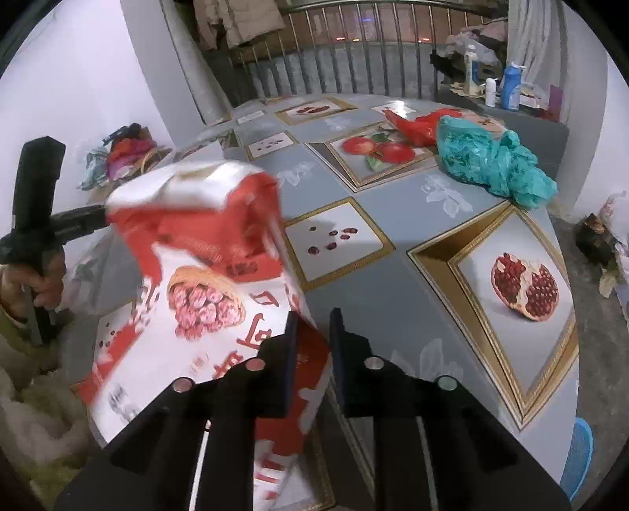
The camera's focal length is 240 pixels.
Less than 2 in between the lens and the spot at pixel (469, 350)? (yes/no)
no
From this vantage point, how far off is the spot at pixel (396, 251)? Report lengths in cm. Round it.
Around 15 cm.
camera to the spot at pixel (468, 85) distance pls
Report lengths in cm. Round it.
Approximately 58 cm.
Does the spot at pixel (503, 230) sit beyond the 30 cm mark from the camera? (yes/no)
no
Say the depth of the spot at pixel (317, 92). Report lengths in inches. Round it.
The camera is 75 in from the spot at pixel (317, 92).
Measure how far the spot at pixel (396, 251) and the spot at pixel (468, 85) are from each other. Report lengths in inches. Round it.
approx 37 in
